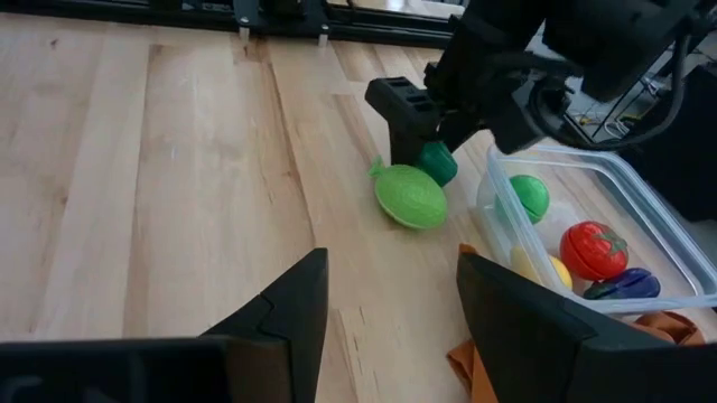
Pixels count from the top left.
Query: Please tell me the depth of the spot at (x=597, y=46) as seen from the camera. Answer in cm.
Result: Along the camera's viewing axis, the spot at (x=597, y=46) is 22 cm out.
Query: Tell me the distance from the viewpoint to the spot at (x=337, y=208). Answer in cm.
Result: The range from the camera to the spot at (x=337, y=208) is 34 cm.
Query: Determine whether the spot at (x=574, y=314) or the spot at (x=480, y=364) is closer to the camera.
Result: In this photo, of the spot at (x=574, y=314) and the spot at (x=480, y=364), the one closer to the camera is the spot at (x=574, y=314).
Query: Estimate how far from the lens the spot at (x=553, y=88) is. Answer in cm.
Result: The range from the camera to the spot at (x=553, y=88) is 27 cm.
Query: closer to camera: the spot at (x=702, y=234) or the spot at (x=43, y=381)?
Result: Weighing the spot at (x=702, y=234) against the spot at (x=43, y=381) for camera distance, the nearer is the spot at (x=43, y=381).
